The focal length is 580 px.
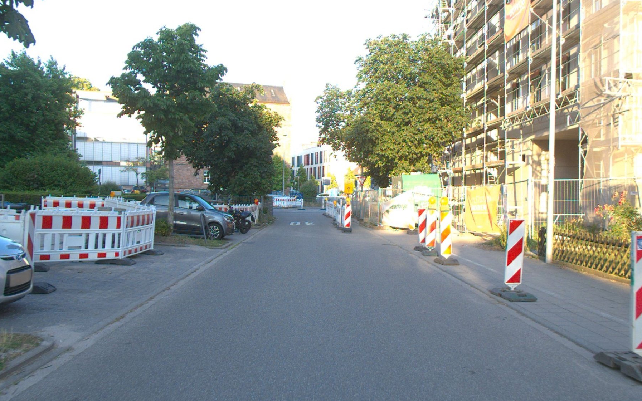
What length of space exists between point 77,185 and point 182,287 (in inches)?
782

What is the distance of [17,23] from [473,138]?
33.3m

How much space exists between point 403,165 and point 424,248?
1424 centimetres

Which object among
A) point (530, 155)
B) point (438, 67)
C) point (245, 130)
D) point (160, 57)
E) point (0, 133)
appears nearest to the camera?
point (160, 57)

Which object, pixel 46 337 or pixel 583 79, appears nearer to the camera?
pixel 46 337

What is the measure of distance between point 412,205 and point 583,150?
8.75 meters

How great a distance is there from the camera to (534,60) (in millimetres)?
24321

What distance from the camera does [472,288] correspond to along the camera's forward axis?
1062cm

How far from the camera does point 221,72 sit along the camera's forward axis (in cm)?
1786

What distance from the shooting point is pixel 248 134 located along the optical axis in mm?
32252

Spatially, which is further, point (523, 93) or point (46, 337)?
point (523, 93)

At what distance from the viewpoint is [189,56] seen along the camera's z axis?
17373mm

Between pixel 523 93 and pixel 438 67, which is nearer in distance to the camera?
pixel 523 93

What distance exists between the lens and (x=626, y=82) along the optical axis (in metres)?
16.8

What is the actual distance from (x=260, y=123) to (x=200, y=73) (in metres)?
17.4

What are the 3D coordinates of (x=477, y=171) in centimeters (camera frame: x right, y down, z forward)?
(967, -168, 3568)

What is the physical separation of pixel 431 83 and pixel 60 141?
96.2 feet

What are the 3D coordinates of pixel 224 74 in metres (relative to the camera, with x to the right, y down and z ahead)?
(-2.99, -3.72, 17.90)

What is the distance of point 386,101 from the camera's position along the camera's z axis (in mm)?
31911

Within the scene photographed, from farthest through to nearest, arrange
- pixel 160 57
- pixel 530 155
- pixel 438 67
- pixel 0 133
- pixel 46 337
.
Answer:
pixel 0 133
pixel 438 67
pixel 530 155
pixel 160 57
pixel 46 337

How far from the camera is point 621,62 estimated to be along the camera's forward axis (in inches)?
666

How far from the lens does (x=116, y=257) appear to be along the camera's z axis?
1252 centimetres

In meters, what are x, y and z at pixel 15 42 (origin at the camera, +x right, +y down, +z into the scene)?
(-3.47, -1.71, 6.52)
